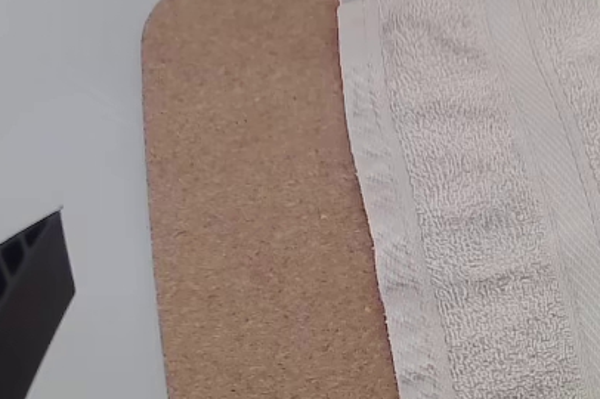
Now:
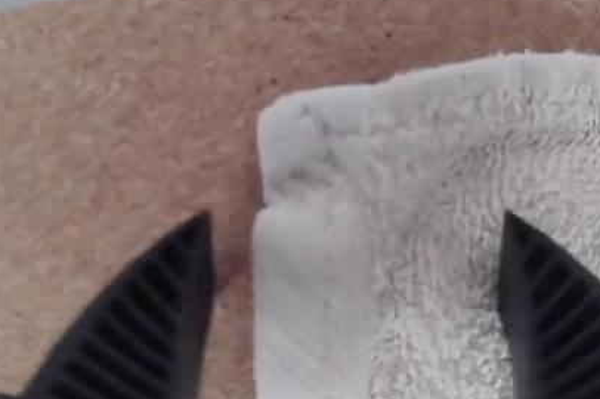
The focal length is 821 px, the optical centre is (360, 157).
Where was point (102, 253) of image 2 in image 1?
[278, 31]
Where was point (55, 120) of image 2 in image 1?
out of view
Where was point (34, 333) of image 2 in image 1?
[248, 60]
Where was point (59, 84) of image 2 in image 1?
out of view
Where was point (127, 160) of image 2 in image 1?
[287, 3]
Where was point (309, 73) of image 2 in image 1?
out of view
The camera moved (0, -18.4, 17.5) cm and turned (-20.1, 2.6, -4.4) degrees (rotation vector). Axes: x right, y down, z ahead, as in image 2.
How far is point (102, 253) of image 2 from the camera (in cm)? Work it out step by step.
In image 1: (278, 31)
Lens distortion: too large to triangulate
Estimated depth ≈ 12.3 cm
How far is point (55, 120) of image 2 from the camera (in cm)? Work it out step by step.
In image 1: out of view, so can't triangulate
Estimated depth ≈ 12.6 cm
